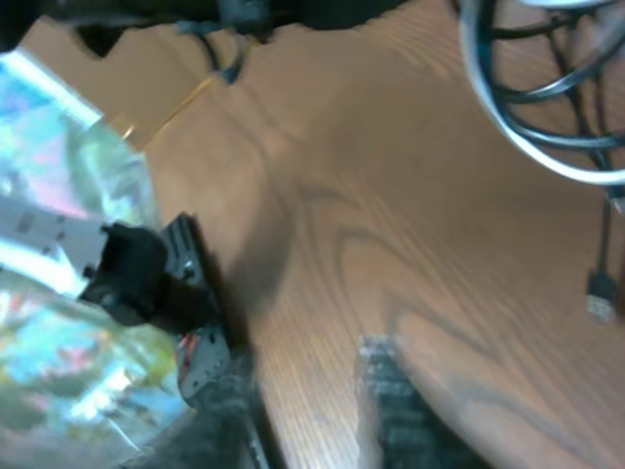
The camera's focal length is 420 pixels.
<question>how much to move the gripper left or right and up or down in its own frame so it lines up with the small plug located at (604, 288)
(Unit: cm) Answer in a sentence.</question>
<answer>Aligning the claw with the small plug located at (604, 288) in the end effector's frame takes 21.9 cm to the right and 9.2 cm down.</answer>
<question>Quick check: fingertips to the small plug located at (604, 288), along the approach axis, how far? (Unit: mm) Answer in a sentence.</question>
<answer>Moving straight along its axis, the tool tip reaches the level of the small plug located at (604, 288) after 189 mm.</answer>
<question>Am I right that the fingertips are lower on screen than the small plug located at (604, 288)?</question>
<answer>Yes.</answer>
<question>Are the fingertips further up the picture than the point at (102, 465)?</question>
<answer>Yes.</answer>
